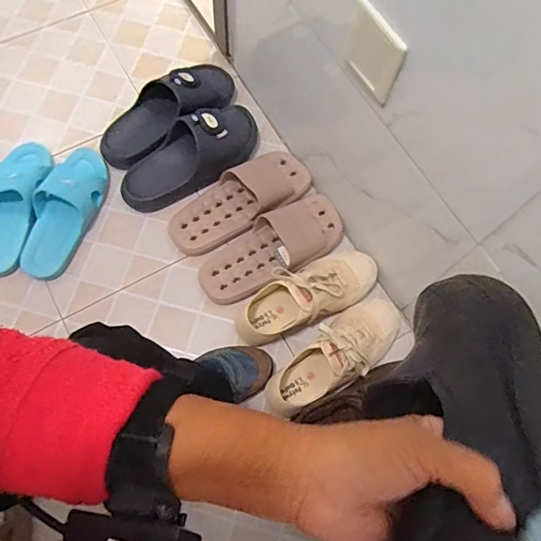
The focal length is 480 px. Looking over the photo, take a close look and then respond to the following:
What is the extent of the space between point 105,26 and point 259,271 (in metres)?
0.65

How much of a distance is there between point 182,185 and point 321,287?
0.32 meters

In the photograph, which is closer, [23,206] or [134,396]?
[134,396]

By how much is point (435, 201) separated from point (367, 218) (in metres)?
0.12

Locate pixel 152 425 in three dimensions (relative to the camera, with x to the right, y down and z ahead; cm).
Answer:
(-6.3, 8.2, 25.2)

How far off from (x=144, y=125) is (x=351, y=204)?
0.41 metres

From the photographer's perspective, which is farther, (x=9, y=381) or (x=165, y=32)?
(x=165, y=32)

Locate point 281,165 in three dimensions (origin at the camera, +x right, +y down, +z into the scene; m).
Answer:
(0.020, -0.195, 0.882)

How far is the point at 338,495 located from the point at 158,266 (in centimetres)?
65.2

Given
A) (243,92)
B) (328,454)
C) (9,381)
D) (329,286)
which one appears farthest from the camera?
(243,92)

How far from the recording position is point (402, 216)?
0.84 m

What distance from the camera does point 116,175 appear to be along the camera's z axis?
0.87 meters

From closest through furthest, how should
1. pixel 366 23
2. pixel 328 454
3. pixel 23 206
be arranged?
pixel 328 454
pixel 366 23
pixel 23 206

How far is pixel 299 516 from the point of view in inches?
9.37

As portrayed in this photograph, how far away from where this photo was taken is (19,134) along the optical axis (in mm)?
945

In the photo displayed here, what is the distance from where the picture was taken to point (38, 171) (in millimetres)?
860

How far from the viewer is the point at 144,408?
10.07 inches

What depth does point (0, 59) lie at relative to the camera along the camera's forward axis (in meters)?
0.99

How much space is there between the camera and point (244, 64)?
37.95 inches

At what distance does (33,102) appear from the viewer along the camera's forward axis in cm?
95.0

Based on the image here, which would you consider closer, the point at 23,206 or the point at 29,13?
the point at 23,206

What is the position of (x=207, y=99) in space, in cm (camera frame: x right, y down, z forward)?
(-11.5, -31.4, 87.1)

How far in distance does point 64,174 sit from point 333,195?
19.13 inches
